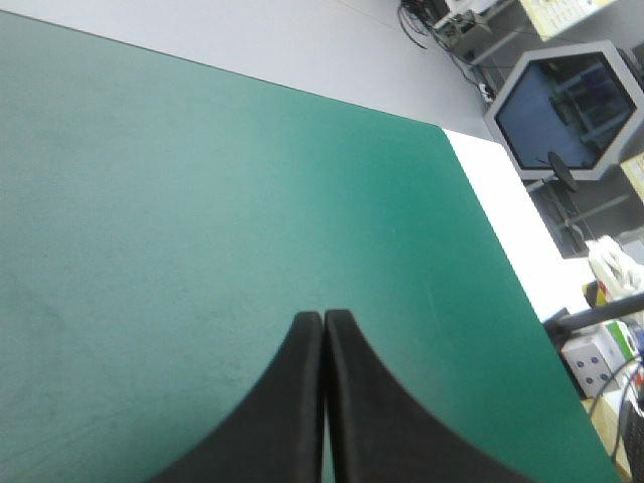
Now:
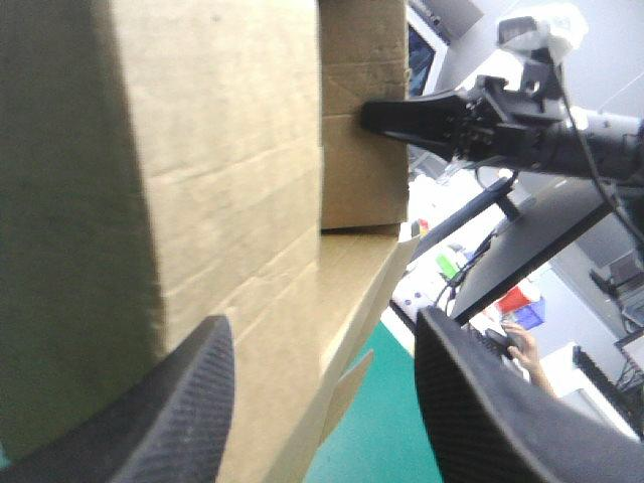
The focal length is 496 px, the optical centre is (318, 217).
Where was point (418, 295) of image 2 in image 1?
[595, 360]
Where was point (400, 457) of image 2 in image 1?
out of view
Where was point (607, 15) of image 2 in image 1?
out of view
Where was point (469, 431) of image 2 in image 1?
on the gripper
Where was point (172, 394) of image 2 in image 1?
on the gripper
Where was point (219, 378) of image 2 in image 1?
on the gripper
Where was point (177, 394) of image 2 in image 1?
on the gripper
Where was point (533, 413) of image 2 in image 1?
on the gripper
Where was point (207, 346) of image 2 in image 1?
on the gripper
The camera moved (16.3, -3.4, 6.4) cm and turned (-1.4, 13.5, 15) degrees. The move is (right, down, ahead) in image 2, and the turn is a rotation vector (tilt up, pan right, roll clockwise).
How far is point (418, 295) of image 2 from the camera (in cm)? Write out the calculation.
In image 1: (595, 360)
Lens distortion: small
Without the rotation = (595, 360) rotated by (1.4, -13.5, -15) degrees = (480, 279)
Disparity in x = 480 − 418 = 62 px
Pixels from centre = 480 − 318 = 162 px
Depth = (focal length × move right − pixels from centre × move ahead) / disparity = (496 × 16.3 − 162 × 6.4) / 62 = (8084.8 − 1036.8) / 62 = 7048 / 62 = 113.7 cm
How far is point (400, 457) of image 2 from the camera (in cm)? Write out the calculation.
In image 1: out of view, so can't triangulate
Depth by eye ≈ 70.2 cm
